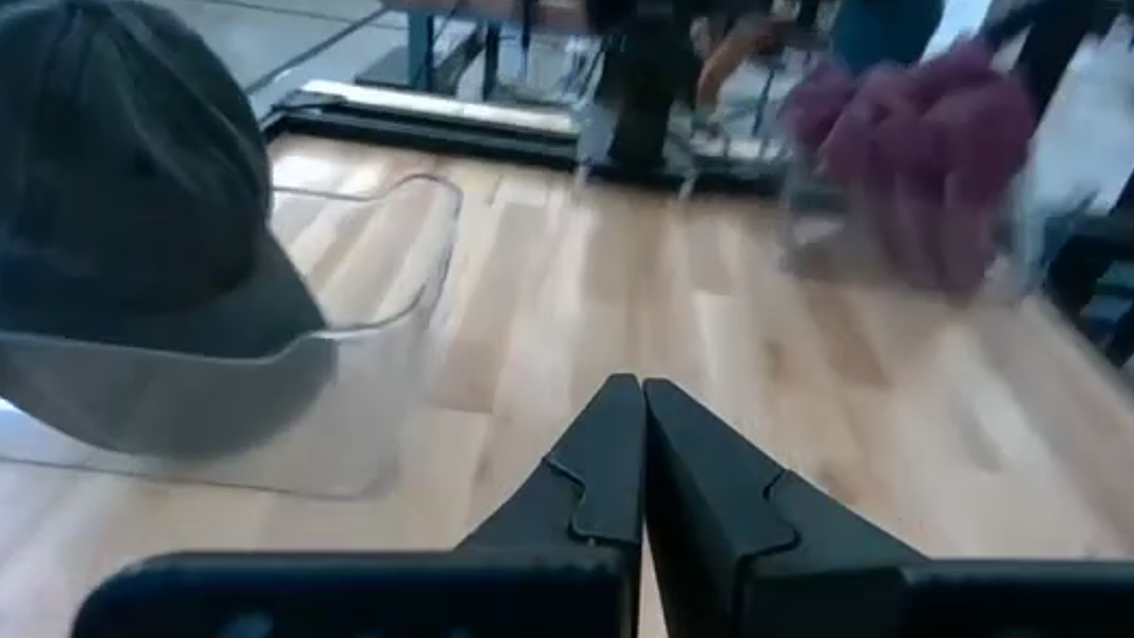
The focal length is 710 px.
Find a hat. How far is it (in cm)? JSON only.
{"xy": [87, 250], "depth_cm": 29.1}
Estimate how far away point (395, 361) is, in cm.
43.8
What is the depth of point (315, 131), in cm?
73.4
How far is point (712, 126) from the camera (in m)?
0.81
